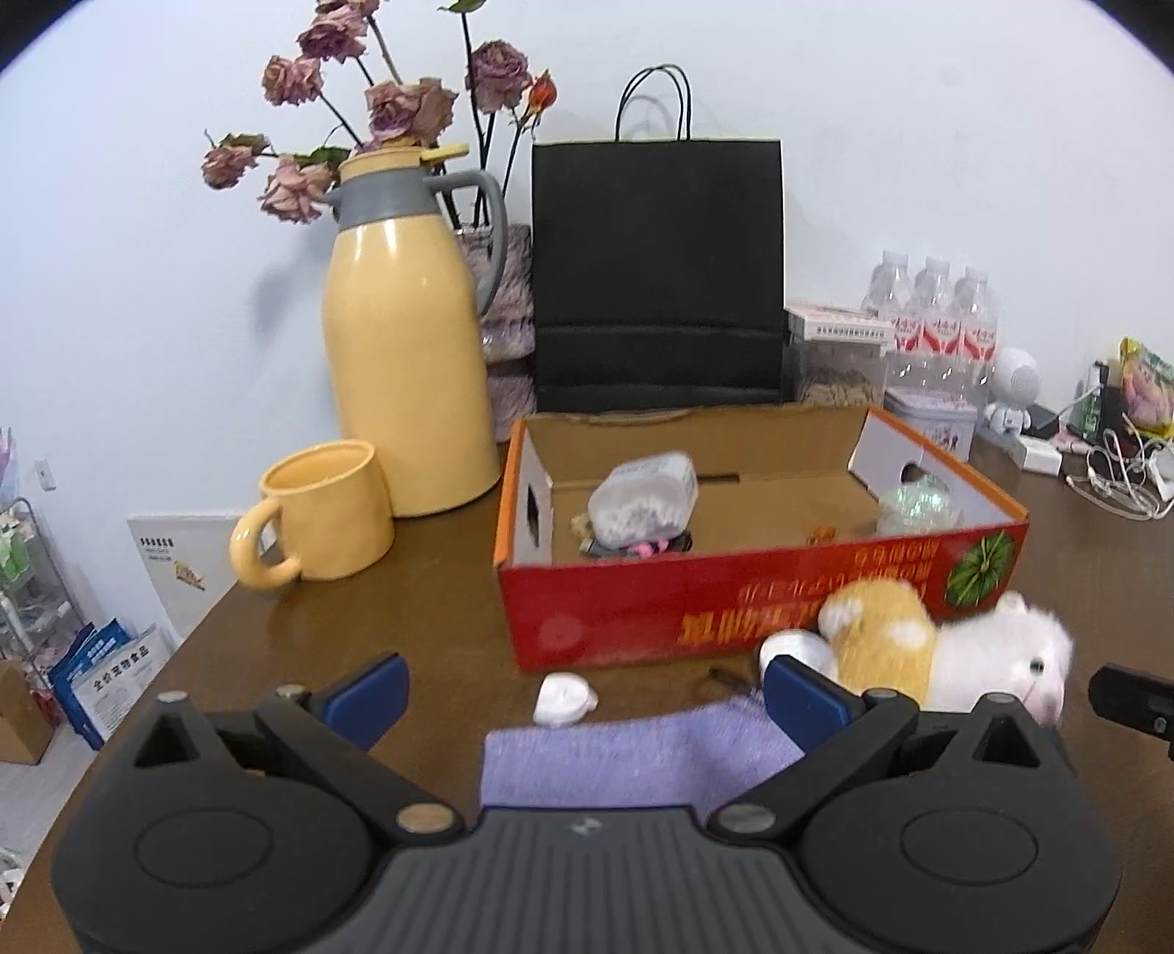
### If the image centre were the origin and the x-axis pointed right, would the yellow jug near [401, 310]'s x value be positive or negative?
negative

### Printed on a clear overhead transparency and flipped over, which side of the mug would the white cap near [564, 697] show up on, right or left?
left

### Suppose a radar at the camera lens pinged once. Would the echo off the mug arrive after the echo off the plush animal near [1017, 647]?
yes

### Suppose a gust pushed the yellow jug rightward in the camera's view. Would that bring it nearer to the plush animal side to side?
yes

### If the camera were level and pointing due south, would the mug be toward the east or west?
east

### If you average the pixel positions of the white cap near [564, 697] and the plush animal, is the result to the right or left of the plush animal?
left

